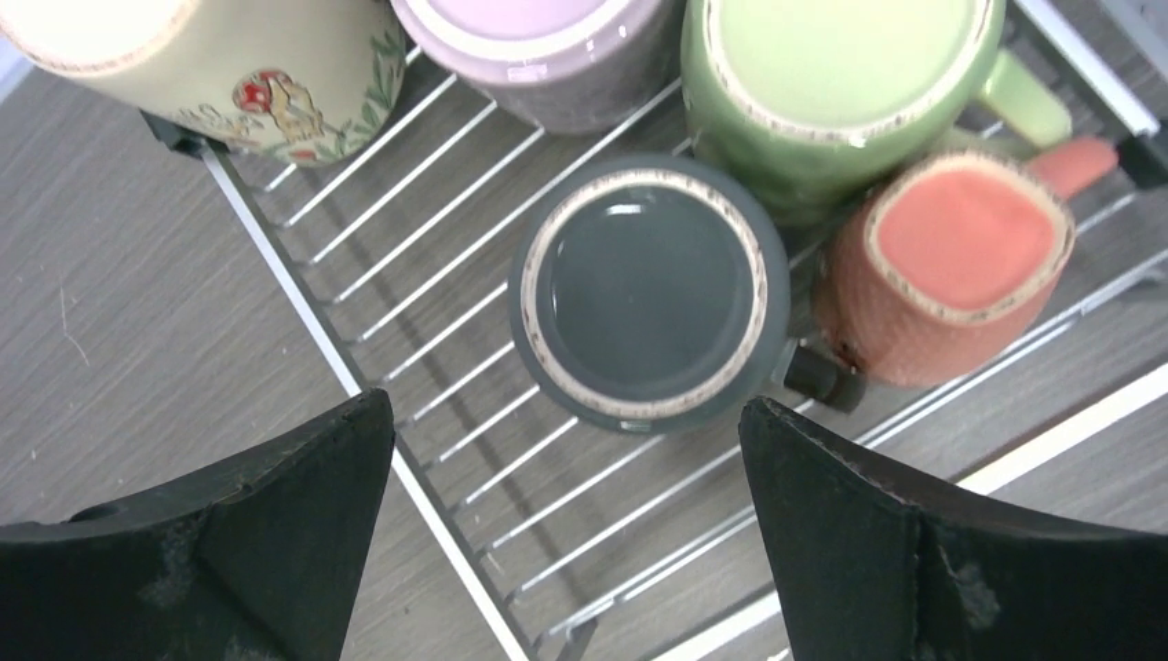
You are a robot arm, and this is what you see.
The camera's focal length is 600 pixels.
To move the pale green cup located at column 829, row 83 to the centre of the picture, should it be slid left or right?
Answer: left
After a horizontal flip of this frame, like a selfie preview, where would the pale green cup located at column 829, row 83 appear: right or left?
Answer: left
